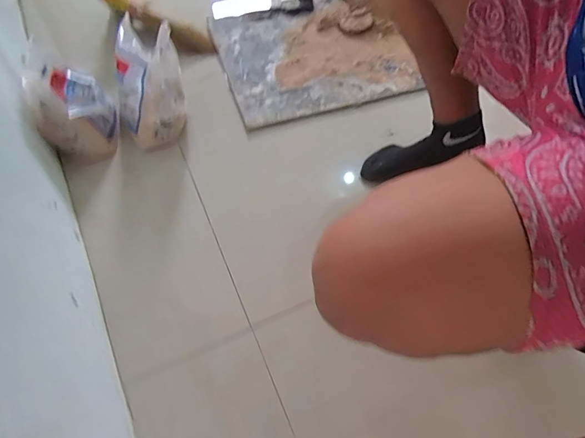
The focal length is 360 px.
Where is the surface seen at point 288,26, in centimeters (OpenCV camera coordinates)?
(-1.2, -51.3, 95.5)

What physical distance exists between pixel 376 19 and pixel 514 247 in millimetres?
888

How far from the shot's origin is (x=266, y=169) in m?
0.748

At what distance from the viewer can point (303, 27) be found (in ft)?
3.152

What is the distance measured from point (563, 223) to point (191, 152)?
0.659 meters

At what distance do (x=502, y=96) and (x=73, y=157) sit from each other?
73.2 centimetres

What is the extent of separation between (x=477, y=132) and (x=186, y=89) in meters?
0.615

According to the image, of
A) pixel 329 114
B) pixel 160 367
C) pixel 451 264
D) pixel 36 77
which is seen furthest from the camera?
pixel 329 114

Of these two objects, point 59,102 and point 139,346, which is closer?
point 139,346

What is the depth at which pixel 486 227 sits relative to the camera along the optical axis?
25.1 centimetres

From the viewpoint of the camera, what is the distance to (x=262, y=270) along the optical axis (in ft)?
2.103

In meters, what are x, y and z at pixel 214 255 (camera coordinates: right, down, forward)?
(-0.141, 0.067, 0.649)

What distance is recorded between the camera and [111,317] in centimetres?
57.7

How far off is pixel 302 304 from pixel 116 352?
0.979 feet

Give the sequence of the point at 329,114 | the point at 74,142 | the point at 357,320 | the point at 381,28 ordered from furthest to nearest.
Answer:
the point at 381,28 > the point at 329,114 > the point at 74,142 > the point at 357,320

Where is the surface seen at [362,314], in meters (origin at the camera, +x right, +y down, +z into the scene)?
(0.054, 0.075, 0.280)

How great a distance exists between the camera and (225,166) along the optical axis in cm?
74.6

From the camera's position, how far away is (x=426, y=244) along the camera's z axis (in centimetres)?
26.1

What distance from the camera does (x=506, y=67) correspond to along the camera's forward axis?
1.463 ft

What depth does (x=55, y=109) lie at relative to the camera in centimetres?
63.9

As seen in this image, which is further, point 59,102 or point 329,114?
point 329,114

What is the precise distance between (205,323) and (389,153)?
0.465 meters

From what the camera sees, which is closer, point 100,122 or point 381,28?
point 100,122
